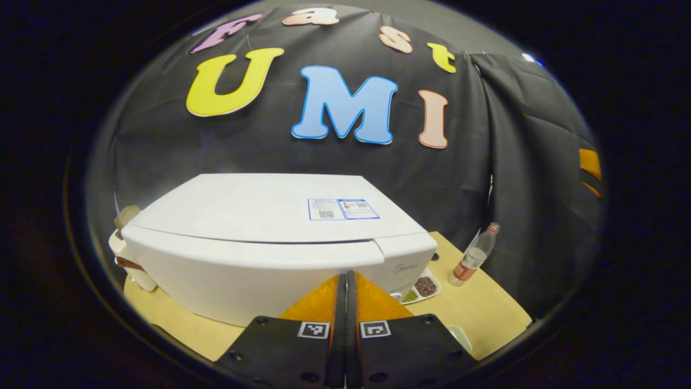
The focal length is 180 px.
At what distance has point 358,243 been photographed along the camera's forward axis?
0.167 meters

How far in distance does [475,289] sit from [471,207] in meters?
0.574

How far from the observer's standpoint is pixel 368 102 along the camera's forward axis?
49.7cm

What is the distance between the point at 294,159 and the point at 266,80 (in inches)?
12.86

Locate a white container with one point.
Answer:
(129, 256)

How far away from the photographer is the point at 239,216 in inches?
7.14

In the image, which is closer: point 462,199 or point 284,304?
point 284,304

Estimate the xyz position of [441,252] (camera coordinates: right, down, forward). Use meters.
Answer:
(0.362, 0.230, 0.547)

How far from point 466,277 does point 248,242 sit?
0.527 meters

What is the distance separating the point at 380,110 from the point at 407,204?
43.8cm

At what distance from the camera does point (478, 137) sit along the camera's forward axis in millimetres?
629

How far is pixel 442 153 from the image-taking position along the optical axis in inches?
25.58

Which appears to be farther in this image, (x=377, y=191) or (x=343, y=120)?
(x=343, y=120)

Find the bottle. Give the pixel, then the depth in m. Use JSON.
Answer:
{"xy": [474, 256], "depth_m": 0.330}

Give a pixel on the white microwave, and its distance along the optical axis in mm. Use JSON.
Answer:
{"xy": [253, 216], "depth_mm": 188}

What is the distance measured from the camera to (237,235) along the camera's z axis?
0.489ft

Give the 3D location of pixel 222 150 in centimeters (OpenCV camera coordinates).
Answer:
(-38.3, -17.1, 42.0)

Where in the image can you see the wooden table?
(486,314)

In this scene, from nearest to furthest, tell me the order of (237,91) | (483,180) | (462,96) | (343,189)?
1. (343,189)
2. (237,91)
3. (462,96)
4. (483,180)

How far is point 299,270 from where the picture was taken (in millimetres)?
134

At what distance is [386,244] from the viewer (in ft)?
0.556
